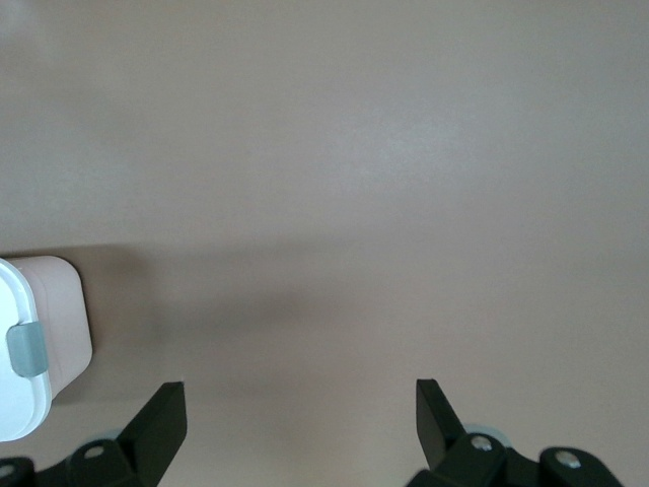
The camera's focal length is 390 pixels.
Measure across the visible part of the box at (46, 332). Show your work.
Actual size ≈ 21.4 cm
Opposite edges: (46, 257), (46, 416)
Apparent size = 416 - 257 = 159 px
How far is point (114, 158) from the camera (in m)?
0.581
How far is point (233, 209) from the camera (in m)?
0.585
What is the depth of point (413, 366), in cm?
61.0
